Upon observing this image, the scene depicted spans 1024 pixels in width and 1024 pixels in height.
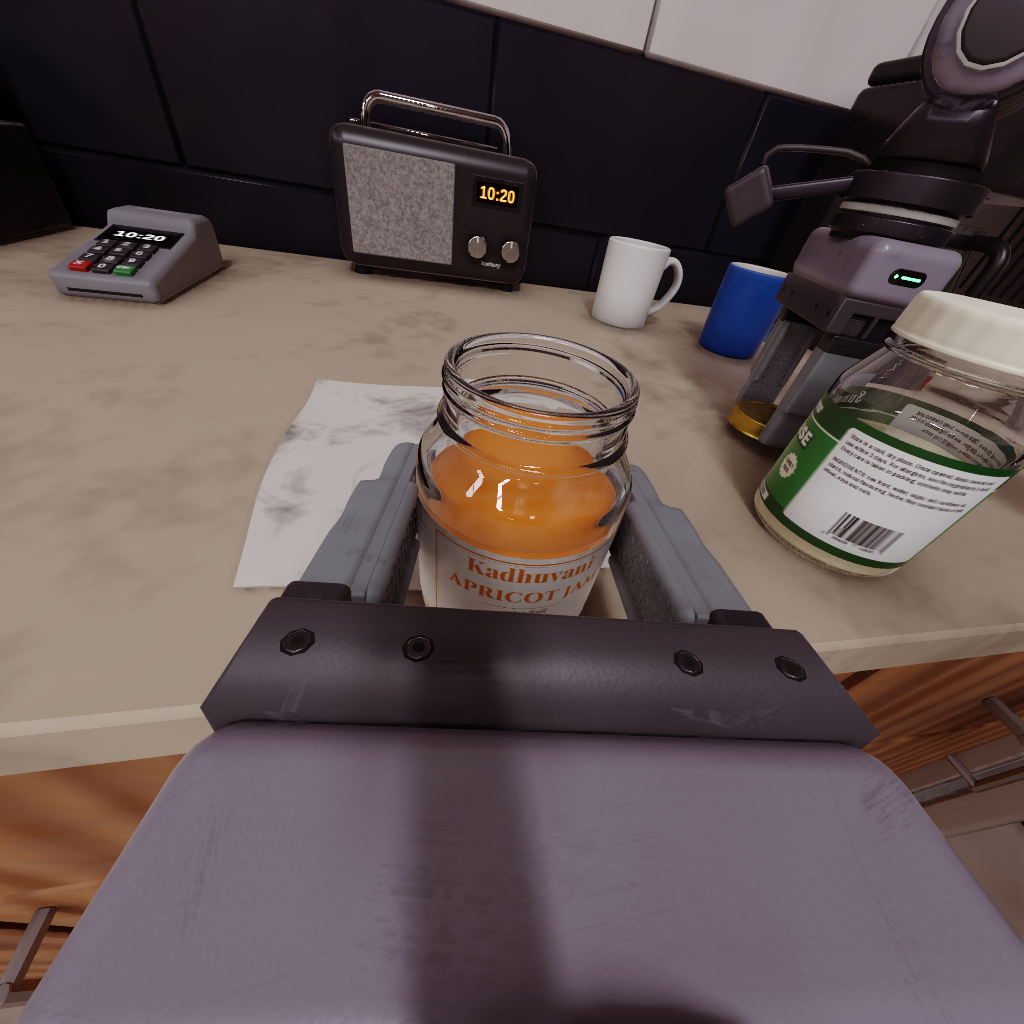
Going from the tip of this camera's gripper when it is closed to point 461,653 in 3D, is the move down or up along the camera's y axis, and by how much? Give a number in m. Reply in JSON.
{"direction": "down", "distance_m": 0.032}

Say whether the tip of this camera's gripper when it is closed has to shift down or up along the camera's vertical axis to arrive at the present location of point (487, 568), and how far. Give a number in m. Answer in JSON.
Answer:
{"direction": "down", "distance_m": 0.027}

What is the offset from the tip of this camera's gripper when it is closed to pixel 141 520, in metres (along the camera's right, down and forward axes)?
(-0.171, 0.014, 0.025)

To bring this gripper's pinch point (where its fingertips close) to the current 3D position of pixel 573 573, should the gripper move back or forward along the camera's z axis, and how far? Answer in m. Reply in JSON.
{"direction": "back", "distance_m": 0.032}

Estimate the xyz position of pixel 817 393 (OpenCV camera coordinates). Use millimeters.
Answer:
(214, -83, 274)

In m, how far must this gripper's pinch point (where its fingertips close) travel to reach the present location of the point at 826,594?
0.182

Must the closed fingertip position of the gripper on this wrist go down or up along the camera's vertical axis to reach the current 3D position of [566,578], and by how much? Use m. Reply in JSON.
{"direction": "down", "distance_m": 0.031}

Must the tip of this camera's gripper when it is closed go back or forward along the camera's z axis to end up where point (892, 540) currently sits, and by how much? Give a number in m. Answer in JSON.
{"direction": "forward", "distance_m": 0.044}

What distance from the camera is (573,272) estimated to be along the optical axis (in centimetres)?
68.4

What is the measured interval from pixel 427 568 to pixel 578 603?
56 mm

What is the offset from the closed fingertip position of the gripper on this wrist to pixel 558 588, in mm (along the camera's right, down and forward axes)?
(13, 35, -30)

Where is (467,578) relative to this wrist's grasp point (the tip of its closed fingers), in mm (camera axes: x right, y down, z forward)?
(-16, 31, -31)

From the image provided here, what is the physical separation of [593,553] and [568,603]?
25 millimetres

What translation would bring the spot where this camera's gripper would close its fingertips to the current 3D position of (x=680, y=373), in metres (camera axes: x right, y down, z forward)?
(0.187, -0.145, 0.284)

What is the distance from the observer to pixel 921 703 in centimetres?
31.1

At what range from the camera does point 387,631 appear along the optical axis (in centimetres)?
6.2

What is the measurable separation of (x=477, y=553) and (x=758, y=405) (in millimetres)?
343

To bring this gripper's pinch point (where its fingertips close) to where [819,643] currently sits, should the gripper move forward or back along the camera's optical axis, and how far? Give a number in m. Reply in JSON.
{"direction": "forward", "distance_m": 0.029}

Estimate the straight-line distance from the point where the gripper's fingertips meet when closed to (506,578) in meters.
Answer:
0.048

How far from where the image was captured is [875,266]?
8.77 inches
